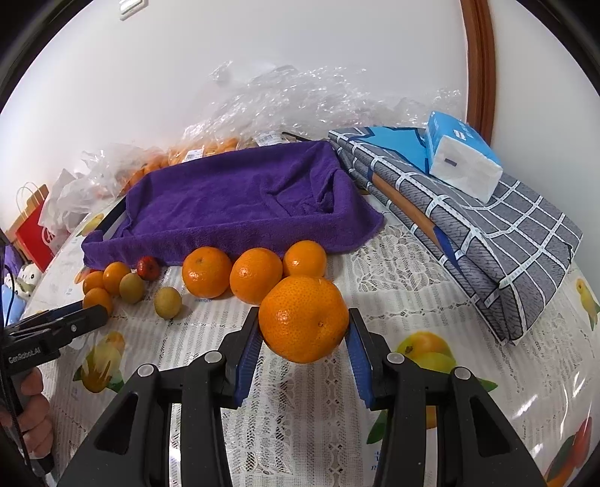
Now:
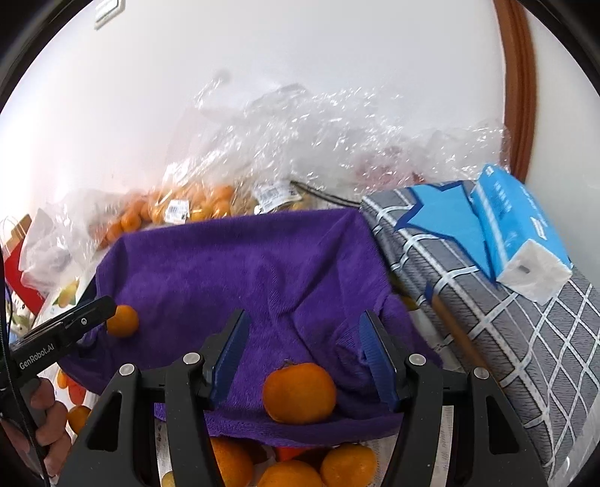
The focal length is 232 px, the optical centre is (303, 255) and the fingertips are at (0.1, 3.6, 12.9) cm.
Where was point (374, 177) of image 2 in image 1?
[342, 125]
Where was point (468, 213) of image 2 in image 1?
[416, 144]
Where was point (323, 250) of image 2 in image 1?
[299, 162]
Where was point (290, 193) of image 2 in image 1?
[281, 139]
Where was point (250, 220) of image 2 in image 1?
[249, 151]
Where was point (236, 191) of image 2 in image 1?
[240, 140]
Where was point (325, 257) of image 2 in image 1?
[301, 166]
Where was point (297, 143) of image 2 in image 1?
[288, 107]
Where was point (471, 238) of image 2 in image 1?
[413, 154]
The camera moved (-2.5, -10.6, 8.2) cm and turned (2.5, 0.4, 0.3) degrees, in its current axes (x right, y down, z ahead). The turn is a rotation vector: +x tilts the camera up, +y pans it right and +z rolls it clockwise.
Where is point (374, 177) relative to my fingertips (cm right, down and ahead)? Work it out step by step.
Match in image 1: (342, 125)
Lens distortion: too large to triangulate
Estimated depth ≈ 28.9 cm
Right of the camera ≈ 9.5 cm
Down from the camera ≈ -10.5 cm
Offset = (right, down, depth) − fingertips = (9.5, -10.5, 28.9) − (0.1, 3.6, 12.9) = (9.4, -14.1, 16.0) cm
Between the fingers? no
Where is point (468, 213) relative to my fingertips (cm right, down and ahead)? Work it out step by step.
Match in image 1: (416, 144)
Lens distortion: too large to triangulate
Estimated depth ≈ 21.7 cm
Right of the camera ≈ 19.2 cm
Down from the camera ≈ -4.9 cm
Offset = (right, down, depth) − fingertips = (19.2, -4.9, 21.7) − (0.1, 3.6, 12.9) = (19.1, -8.5, 8.8) cm
Between the fingers? no
